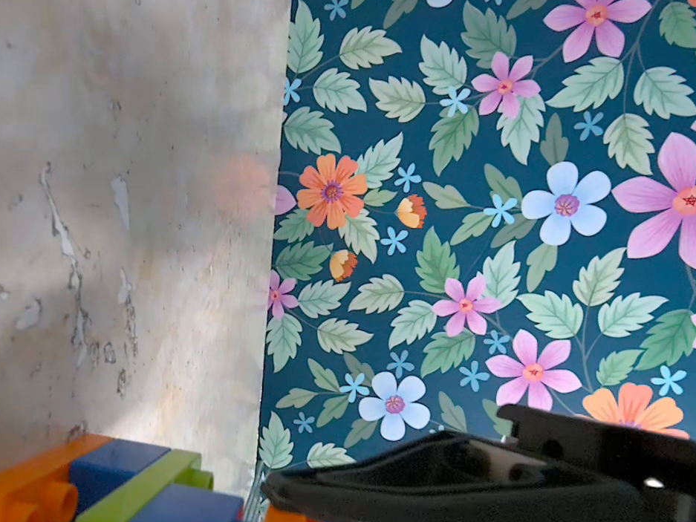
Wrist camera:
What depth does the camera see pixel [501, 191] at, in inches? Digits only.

28.3

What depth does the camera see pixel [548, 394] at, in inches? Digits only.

28.7

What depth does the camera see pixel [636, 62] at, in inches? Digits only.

27.9

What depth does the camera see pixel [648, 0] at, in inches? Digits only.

27.8

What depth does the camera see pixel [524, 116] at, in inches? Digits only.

28.1

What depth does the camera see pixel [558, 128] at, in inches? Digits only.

28.1

